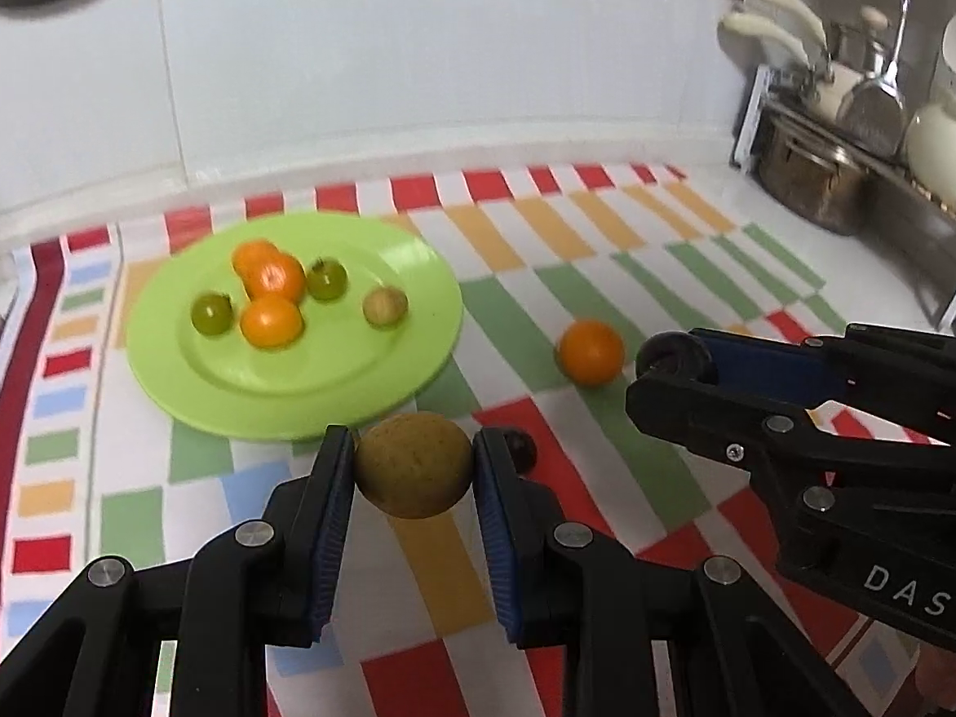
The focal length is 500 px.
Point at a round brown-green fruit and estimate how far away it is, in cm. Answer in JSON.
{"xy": [416, 461], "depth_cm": 10.7}
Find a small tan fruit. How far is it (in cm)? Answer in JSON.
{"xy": [384, 303], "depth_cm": 30.2}
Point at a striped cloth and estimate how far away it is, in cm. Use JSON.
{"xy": [411, 711], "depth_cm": 15.2}
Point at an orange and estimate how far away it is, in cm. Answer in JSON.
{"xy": [592, 351], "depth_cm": 27.3}
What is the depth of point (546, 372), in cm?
29.8
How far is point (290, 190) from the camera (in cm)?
42.7
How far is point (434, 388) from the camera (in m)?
0.28
